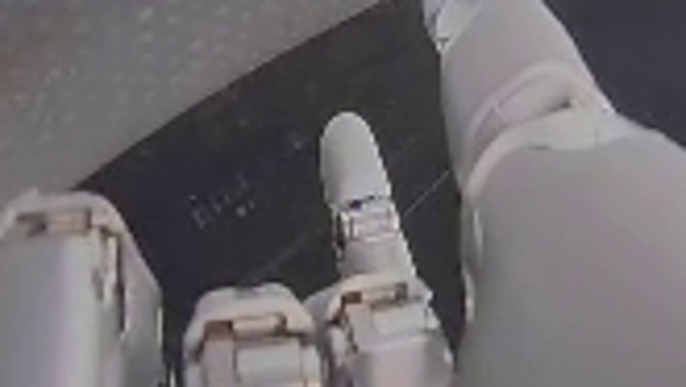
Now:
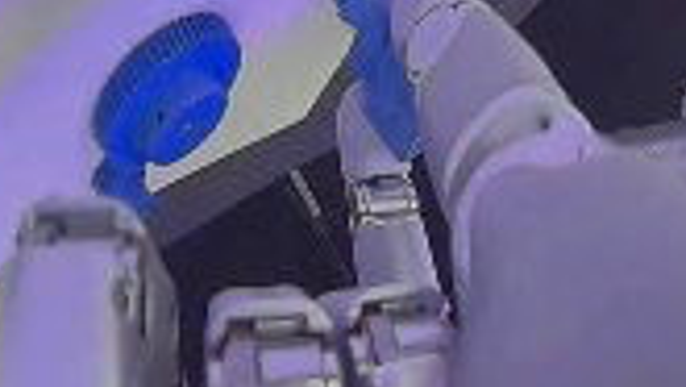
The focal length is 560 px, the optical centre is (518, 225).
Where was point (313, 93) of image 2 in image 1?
out of view
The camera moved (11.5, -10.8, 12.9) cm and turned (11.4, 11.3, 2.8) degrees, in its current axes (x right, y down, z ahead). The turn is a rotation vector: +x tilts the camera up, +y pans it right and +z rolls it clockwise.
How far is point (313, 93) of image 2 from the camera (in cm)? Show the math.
In image 1: out of view, so can't triangulate
Depth by eye ~ 34.4 cm
